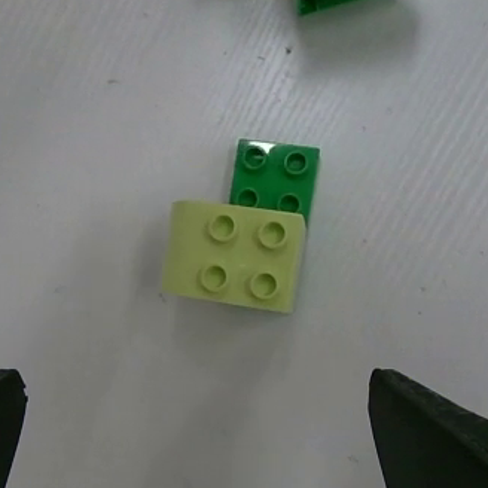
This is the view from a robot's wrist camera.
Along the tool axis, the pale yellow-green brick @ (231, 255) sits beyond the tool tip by 0.05 m.
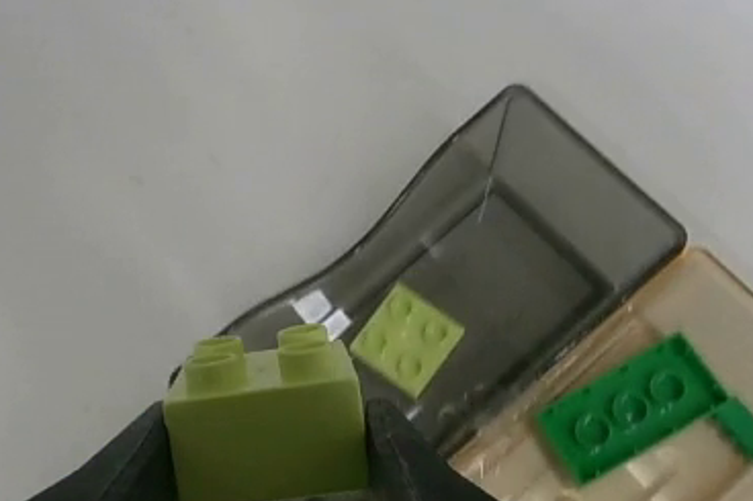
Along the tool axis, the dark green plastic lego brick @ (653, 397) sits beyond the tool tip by 0.08 m.
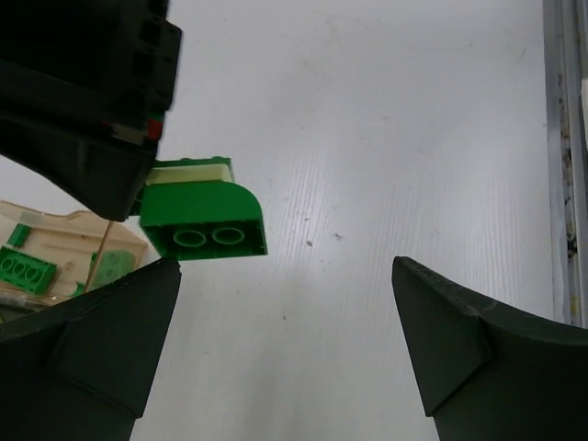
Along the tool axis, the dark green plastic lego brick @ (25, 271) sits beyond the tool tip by 0.10 m.
